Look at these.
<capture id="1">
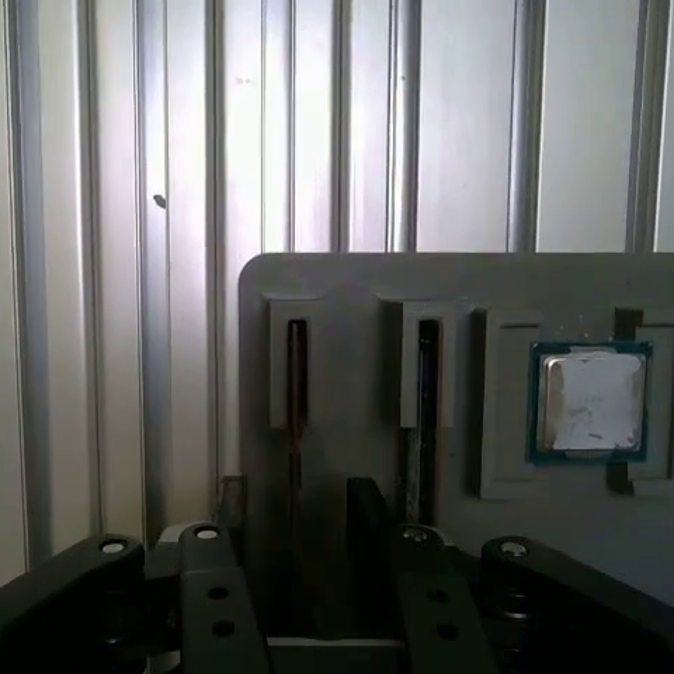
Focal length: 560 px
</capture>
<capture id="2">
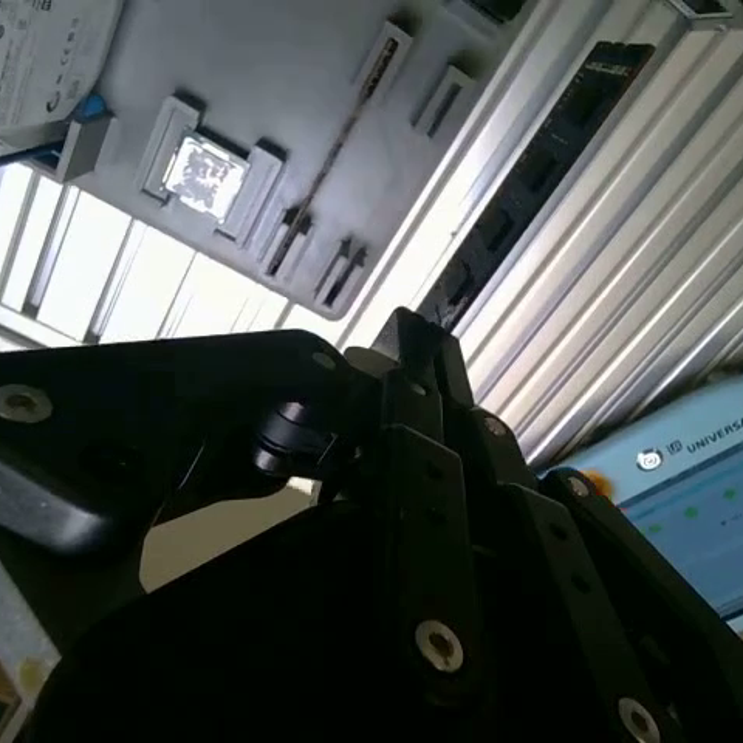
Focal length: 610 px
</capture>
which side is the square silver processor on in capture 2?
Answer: left
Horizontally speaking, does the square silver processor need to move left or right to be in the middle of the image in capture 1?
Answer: left
